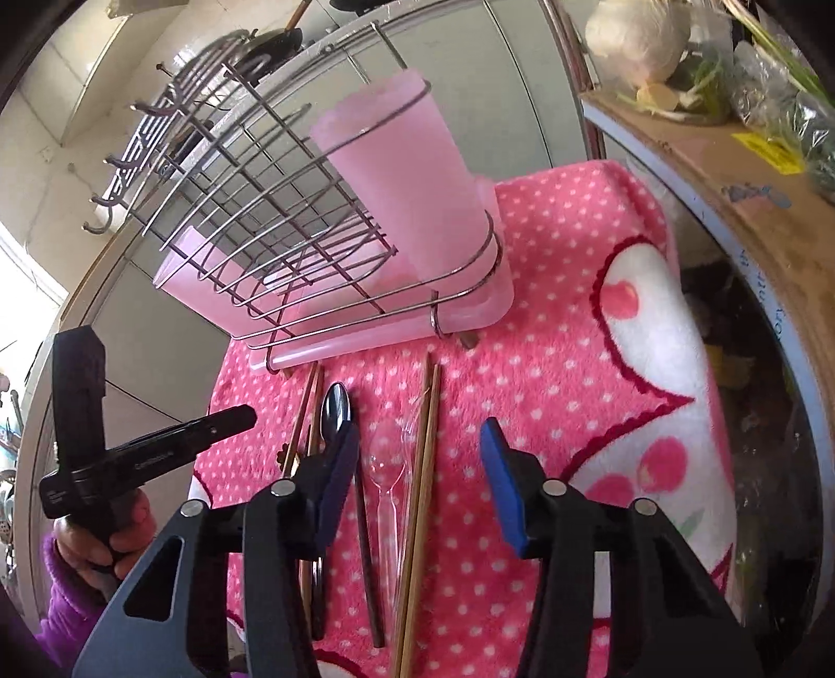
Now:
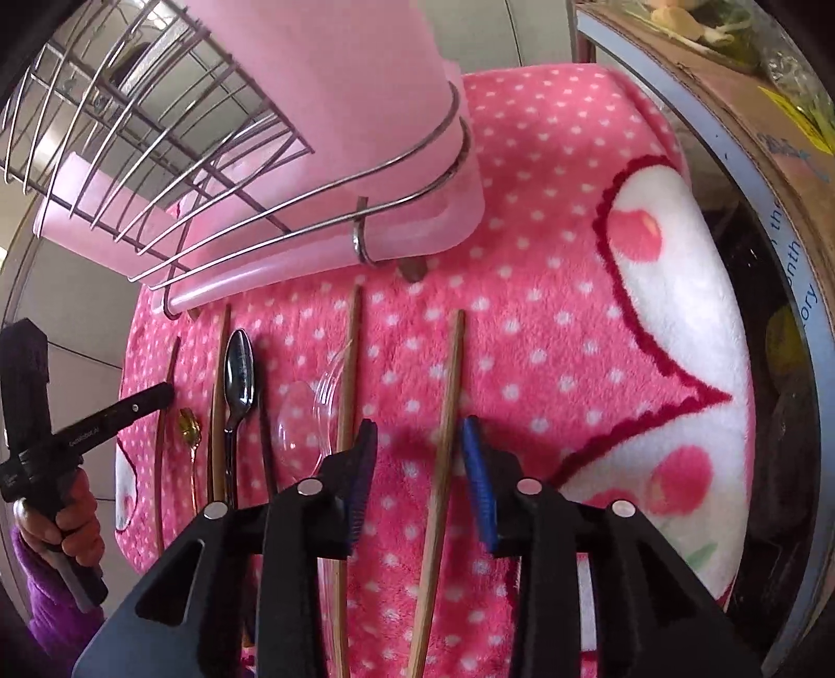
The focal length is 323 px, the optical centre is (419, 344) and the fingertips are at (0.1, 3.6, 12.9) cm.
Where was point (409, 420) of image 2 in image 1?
[469, 438]
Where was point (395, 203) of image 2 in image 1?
[457, 295]
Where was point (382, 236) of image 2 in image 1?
[448, 316]
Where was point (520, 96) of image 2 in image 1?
[538, 201]
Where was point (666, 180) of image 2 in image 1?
[642, 255]
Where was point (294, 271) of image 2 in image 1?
[381, 341]
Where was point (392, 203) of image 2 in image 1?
[455, 295]
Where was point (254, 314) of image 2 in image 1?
[347, 372]
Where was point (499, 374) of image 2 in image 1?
[528, 403]
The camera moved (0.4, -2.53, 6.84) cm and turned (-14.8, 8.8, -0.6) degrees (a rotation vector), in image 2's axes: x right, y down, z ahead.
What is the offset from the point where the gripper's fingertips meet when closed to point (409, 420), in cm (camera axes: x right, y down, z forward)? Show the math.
Same point in image 1: (469, 438)
Lens distortion: small
With the camera's turn undone = (469, 438) rotated by (14.8, -8.8, 0.6) degrees = (417, 352)
Shift in y = 352 - 420 = -68 px
Pixels from centre = 352 - 344 = 8 px
Depth = (focal length * move down - pixels from centre * move ahead) / shift = (323 * (-2.53) - 8 * 6.84) / (-68) = (-817.19 - 54.72) / (-68) = -871.91 / (-68) = 12.8 cm
Right of the camera = (x - centre x) * depth / focal length = (409 - 419) * 12.8 / 323 = -0.4 cm
Down from the camera = (y - centre y) * depth / focal length = (420 - 344) * 12.8 / 323 = 3.0 cm
Offset = (right, down, depth) - fingertips = (-0.4, 3.0, 12.8) - (0.1, 3.6, 12.9) = (-0.5, -0.6, -0.1) cm
Is that point where the fingertips would close? yes
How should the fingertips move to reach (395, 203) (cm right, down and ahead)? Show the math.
Same point in image 1: (457, 295)
Lens distortion: too large to triangulate
Depth ≈ 11.7 cm
Right of the camera ≈ -0.9 cm
Down from the camera ≈ -5.5 cm
Offset = (right, down, depth) - fingertips = (-0.9, -5.5, 11.7) - (0.1, 3.6, 12.9) = (-1.0, -9.1, -1.2) cm
Is that point where the fingertips would close? no
